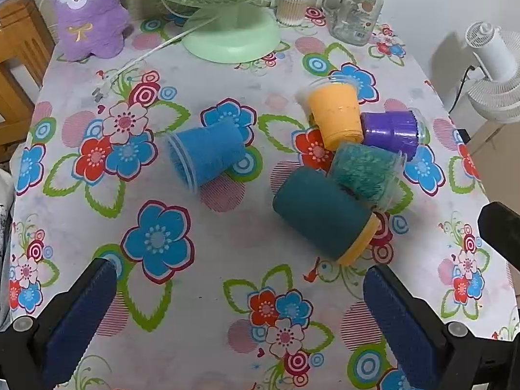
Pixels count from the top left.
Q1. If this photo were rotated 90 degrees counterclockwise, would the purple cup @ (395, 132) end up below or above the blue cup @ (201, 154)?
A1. above

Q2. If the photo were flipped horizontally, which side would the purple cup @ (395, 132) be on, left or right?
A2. left

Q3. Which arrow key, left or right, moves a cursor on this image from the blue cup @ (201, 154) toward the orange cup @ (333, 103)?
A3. right

